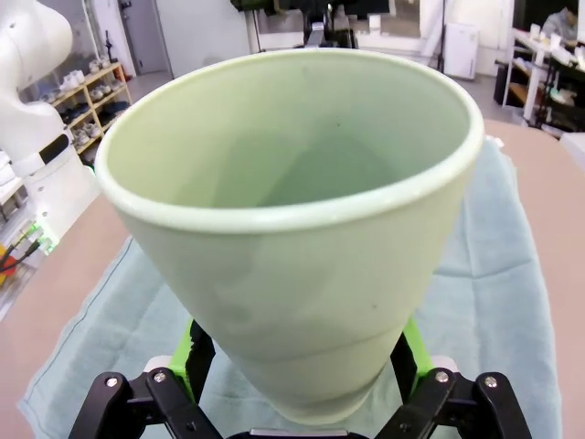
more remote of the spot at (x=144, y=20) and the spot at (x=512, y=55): The spot at (x=144, y=20).
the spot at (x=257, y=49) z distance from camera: 342.0 centimetres.
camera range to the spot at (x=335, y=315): 6.6 centimetres.
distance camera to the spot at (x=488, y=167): 28.2 centimetres.
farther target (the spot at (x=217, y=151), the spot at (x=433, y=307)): The spot at (x=433, y=307).
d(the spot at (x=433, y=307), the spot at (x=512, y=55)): 296.3 centimetres.
